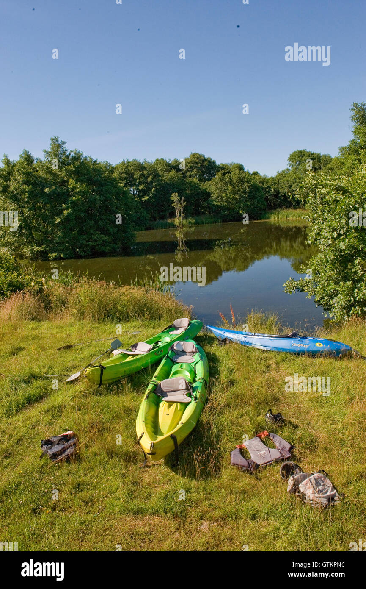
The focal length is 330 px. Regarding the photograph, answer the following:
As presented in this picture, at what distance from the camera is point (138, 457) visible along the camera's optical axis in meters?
4.09

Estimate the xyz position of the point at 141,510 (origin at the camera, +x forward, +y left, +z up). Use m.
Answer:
(3.38, 0.43, -2.24)

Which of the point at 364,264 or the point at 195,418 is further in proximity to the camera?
the point at 364,264

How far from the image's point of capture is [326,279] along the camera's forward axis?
26.8 feet

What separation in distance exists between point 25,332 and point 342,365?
7211 millimetres

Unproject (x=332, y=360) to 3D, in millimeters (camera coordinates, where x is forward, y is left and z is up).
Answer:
(6047, -2782, -1222)

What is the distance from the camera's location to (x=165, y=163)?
155 ft

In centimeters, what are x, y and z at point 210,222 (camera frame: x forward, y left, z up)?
(4456, -376, 987)

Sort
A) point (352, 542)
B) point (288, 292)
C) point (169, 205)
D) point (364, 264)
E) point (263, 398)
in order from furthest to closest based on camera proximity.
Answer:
point (169, 205) > point (288, 292) > point (364, 264) > point (263, 398) > point (352, 542)

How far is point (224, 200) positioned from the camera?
148 ft

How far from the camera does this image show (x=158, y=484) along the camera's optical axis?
3.69 m

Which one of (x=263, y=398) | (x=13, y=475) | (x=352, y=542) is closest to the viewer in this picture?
(x=352, y=542)

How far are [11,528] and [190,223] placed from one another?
134ft

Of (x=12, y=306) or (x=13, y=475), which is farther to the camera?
(x=12, y=306)

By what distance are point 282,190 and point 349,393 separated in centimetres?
4886

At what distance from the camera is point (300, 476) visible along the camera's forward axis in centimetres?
346

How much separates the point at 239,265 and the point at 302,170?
3795 centimetres

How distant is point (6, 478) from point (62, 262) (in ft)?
63.5

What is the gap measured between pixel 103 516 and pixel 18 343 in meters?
5.26

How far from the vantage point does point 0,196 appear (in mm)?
20875

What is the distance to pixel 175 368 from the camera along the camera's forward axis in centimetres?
596

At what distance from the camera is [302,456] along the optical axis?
13.0 ft
